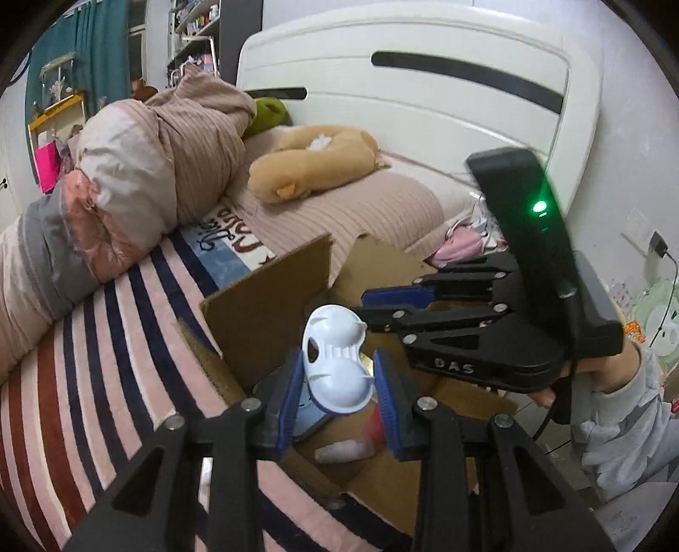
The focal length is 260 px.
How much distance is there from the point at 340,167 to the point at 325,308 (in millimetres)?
427

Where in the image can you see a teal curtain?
[102, 63]

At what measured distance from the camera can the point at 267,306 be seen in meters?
0.22

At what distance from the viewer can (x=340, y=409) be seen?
108mm

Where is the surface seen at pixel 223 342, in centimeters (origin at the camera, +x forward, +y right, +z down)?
(19.7, -9.6, 4.5)

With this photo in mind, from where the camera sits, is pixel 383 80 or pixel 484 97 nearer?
pixel 484 97

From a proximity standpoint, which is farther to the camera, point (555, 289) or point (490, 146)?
point (490, 146)

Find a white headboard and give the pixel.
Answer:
(424, 97)

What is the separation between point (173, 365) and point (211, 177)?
1.352 feet

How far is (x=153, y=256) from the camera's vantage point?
1.570ft

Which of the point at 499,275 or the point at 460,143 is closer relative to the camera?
the point at 499,275

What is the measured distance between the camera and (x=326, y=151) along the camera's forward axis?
485 mm

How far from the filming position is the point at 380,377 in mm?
106

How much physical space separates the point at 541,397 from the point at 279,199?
470mm

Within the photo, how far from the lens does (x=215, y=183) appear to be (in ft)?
1.73

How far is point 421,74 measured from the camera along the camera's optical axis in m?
0.48

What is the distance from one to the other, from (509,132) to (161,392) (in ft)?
2.65

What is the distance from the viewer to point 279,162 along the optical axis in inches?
17.54

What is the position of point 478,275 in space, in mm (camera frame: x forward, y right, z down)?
(160, 96, -8)
